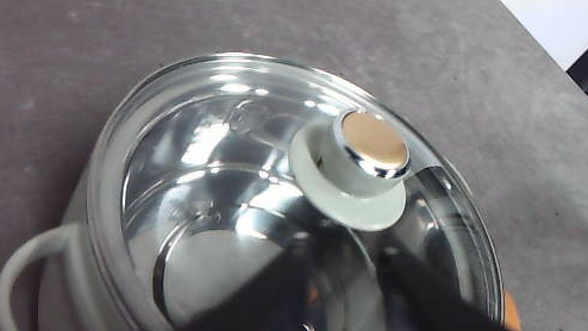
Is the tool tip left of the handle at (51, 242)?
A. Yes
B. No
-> B. No
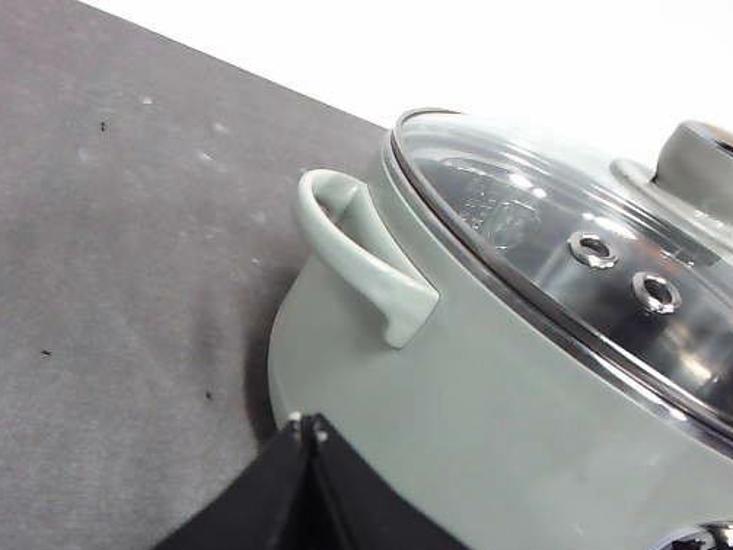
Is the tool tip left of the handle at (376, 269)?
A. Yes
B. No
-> A. Yes
